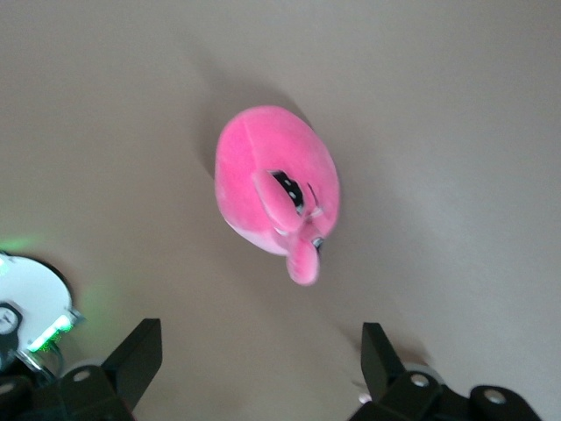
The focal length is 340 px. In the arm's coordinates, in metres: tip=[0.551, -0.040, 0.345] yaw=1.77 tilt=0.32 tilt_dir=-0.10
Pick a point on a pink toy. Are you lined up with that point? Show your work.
Pink toy: at (276, 202)
Where the gripper would land: (287, 219)
Error right in the picture ≈ -0.009 m
Error up in the picture ≈ 0.014 m
Picture right, in the arm's axes = (cos(yaw), sin(yaw)) = (cos(1.77), sin(1.77)) = (-0.198, 0.980)
Picture up, in the arm's axes = (-sin(yaw), cos(yaw)) = (-0.980, -0.198)
Move = error right × picture right + error up × picture up = -0.009 × (-0.198, 0.980) + 0.014 × (-0.980, -0.198) = (-0.012, -0.012) m
Goal = tip + move = (0.551, -0.040) + (-0.012, -0.012) = (0.539, -0.052) m
Distance to move = √((-0.012)² + (-0.012)²) = 0.017 m
Lined up (within 0.02 m)? 0.017 < 0.02, so yes
